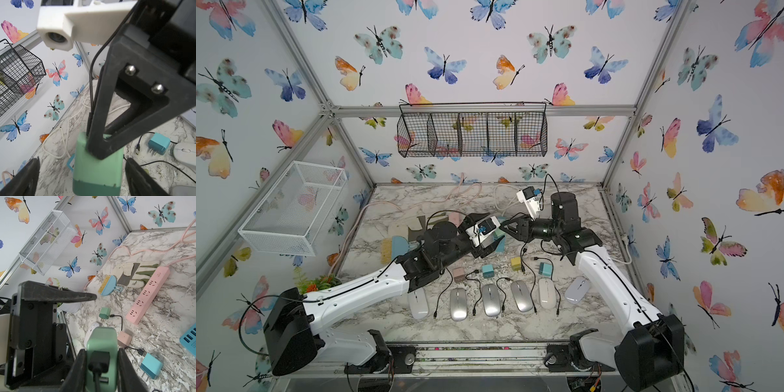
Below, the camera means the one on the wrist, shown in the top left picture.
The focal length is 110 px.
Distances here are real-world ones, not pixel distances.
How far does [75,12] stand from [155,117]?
0.091m

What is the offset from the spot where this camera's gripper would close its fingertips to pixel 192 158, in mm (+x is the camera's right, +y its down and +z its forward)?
(236, 85, 209)

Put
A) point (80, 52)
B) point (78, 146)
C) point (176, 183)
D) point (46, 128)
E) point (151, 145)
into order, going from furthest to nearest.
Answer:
point (80, 52) → point (46, 128) → point (151, 145) → point (176, 183) → point (78, 146)

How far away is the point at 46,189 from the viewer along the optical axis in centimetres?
35.9

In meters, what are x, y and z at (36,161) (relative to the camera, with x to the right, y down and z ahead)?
(-0.050, 0.048, 0.081)

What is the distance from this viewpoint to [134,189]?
0.275ft

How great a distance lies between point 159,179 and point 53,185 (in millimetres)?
329

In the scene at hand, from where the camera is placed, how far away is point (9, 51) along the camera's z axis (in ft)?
1.252

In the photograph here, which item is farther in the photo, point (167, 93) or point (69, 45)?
point (69, 45)

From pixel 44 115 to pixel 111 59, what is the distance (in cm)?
59.0

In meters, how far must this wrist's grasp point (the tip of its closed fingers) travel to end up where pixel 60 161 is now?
0.402

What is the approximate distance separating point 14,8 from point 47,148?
0.585 metres

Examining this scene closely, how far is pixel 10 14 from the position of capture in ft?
1.294

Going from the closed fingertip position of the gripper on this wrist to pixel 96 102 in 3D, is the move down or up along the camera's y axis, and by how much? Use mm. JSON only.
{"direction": "up", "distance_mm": 49}

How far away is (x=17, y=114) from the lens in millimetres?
451

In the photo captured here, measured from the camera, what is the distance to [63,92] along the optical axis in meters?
0.659

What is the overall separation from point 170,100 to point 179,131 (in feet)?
1.251

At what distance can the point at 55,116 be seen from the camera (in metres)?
0.624

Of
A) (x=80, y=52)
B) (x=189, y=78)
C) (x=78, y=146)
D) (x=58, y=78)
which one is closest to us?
(x=189, y=78)

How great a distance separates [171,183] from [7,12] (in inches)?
29.43

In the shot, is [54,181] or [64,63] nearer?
[54,181]

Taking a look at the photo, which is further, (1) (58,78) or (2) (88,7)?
(1) (58,78)

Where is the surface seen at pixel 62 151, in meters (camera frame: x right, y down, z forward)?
(-0.153, 0.215, 0.451)

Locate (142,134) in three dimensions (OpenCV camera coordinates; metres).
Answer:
(0.029, 0.023, 0.080)

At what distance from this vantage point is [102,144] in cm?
8.2

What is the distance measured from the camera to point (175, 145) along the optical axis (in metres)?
0.344

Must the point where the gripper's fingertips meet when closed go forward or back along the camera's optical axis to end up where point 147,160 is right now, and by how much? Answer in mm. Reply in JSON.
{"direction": "forward", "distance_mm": 254}
